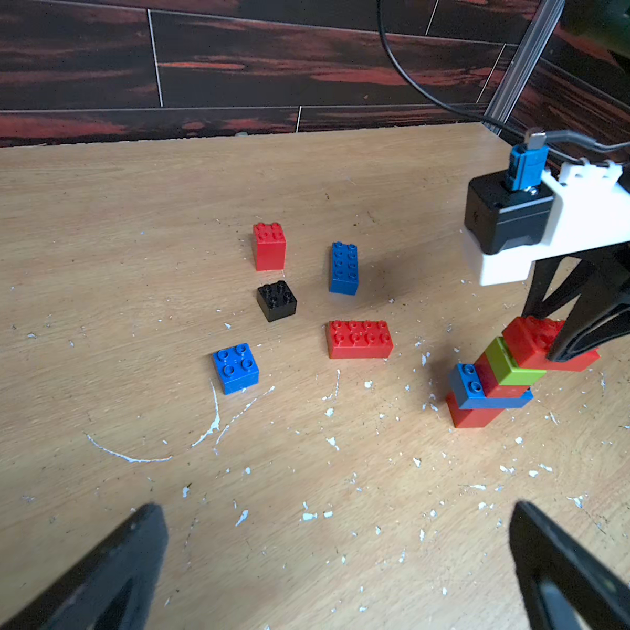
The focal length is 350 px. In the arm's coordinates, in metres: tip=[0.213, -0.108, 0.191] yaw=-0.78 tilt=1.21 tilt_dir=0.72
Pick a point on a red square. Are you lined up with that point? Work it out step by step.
Red square: at (268, 246)
Going straight down, the gripper lands at: (272, 598)
Error right in the picture: about -0.037 m
Error up in the picture: about 0.285 m
Picture right, in the arm's axes = (cos(yaw), sin(yaw)) = (cos(-0.78), sin(-0.78)) = (0.711, -0.703)
Picture up, in the arm's axes = (-sin(yaw), cos(yaw)) = (0.703, 0.711)
Move = error right * picture right + error up * picture up = -0.037 * (0.711, -0.703) + 0.285 * (0.703, 0.711) = (0.174, 0.229) m
Target = tip + move = (0.213, -0.108) + (0.174, 0.229) = (0.387, 0.121) m
Distance to move = sqrt(0.174^2 + 0.229^2) = 0.288 m
Lined up (within 0.02 m)? 0.288 >= 0.02, so no
